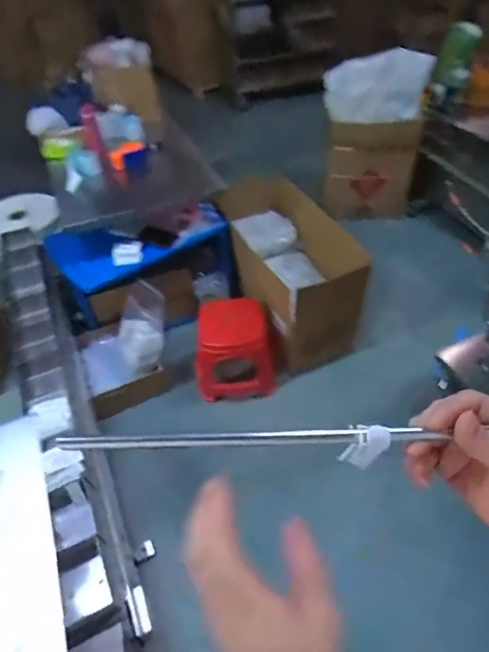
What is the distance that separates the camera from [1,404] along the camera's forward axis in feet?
5.221

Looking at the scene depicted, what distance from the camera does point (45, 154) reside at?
1780 millimetres

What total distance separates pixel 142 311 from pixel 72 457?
0.592 m

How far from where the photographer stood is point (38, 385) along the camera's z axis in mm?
1372

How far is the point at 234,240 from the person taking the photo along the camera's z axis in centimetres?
170.9

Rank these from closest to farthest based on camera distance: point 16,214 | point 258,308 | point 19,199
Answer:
point 258,308
point 16,214
point 19,199

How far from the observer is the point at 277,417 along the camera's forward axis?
1.673 meters

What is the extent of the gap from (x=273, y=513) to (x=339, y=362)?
1212 mm

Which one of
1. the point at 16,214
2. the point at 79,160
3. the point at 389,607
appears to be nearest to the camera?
the point at 389,607

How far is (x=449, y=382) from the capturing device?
1577 millimetres

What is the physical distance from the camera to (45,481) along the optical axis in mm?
1067

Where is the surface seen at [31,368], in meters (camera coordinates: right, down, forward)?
(-0.699, 0.138, 1.412)

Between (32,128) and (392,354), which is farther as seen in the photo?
(32,128)

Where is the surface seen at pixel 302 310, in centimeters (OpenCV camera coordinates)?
(20.6, -5.4, 153.1)

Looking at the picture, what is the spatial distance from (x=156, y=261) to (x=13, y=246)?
1.943ft

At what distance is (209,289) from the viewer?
1794 mm

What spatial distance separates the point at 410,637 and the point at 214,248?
1.475 meters

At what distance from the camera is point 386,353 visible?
1652mm

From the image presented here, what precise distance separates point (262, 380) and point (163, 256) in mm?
620

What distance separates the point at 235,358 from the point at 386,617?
112.8cm

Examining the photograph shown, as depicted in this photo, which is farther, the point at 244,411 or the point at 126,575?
the point at 244,411

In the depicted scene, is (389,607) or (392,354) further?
(392,354)

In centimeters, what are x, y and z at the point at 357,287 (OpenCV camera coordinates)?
(39.4, -13.4, 150.7)
